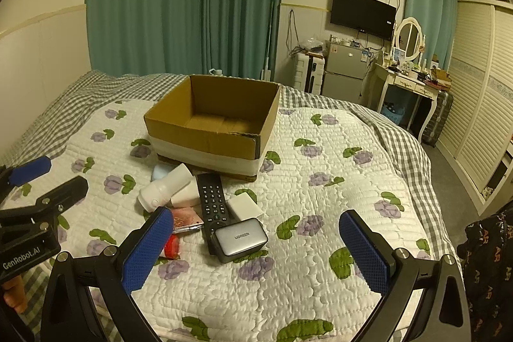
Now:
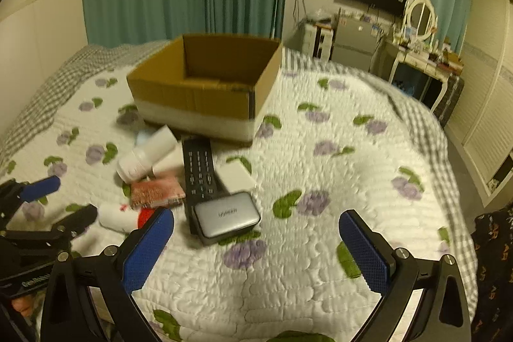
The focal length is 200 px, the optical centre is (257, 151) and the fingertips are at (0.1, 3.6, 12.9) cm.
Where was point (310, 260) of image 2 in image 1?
[309, 268]
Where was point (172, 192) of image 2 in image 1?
[191, 221]
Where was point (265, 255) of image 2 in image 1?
[273, 267]
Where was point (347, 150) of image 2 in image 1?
[338, 180]
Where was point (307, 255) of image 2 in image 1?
[306, 265]
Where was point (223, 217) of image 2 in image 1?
[238, 240]
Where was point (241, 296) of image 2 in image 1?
[256, 300]
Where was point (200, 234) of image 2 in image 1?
[221, 254]
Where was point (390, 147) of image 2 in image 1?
[375, 175]
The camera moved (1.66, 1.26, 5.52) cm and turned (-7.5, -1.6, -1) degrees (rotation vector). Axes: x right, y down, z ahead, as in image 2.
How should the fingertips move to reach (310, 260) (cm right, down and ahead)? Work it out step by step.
Same point in image 1: (309, 268)
Lens distortion: too large to triangulate
Depth by eye ≈ 15.0 cm
Right of the camera ≈ 4.6 cm
Down from the camera ≈ 9.4 cm
From the fingertips = (right, down, depth) − fingertips = (4.6, 9.4, 15.0) − (0.1, 3.6, 12.9) = (4.5, 5.8, 2.1) cm
Between the fingers? no
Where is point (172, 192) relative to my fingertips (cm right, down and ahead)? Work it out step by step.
Same point in image 1: (191, 221)
Lens distortion: too large to triangulate
Depth by eye ≈ 23.4 cm
Right of the camera ≈ -10.8 cm
Down from the camera ≈ 5.3 cm
From the fingertips = (right, down, depth) − fingertips = (-10.8, 5.3, 23.4) − (0.1, 3.6, 12.9) = (-10.9, 1.7, 10.5) cm
Between the fingers? no
